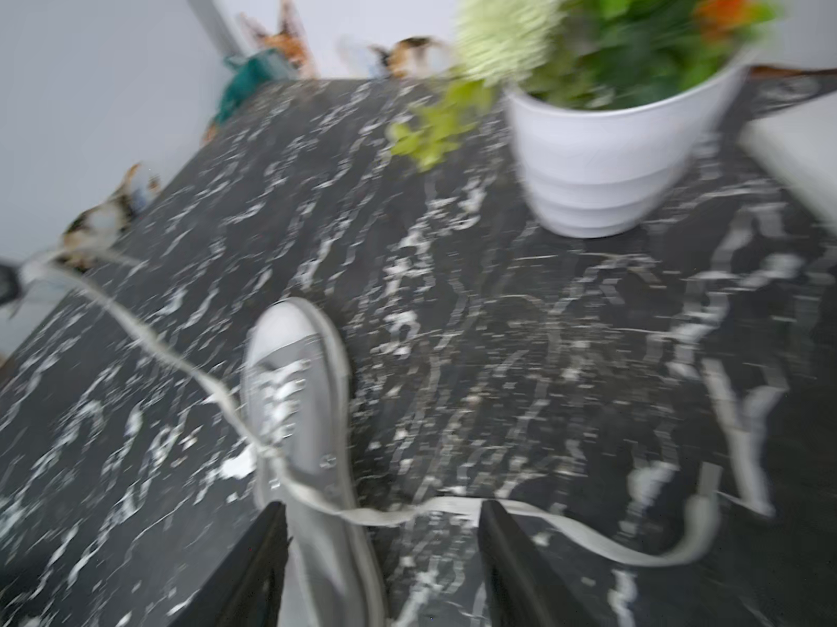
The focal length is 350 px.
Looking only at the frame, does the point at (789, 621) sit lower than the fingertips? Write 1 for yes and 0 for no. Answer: 1.
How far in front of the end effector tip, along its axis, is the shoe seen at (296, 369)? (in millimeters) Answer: 165 mm.
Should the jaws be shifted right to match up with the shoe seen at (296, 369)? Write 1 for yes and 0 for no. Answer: 0
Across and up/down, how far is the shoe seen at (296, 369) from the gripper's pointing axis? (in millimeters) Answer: 75 mm left and 67 mm down.
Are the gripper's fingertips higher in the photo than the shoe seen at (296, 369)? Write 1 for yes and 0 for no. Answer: 0.
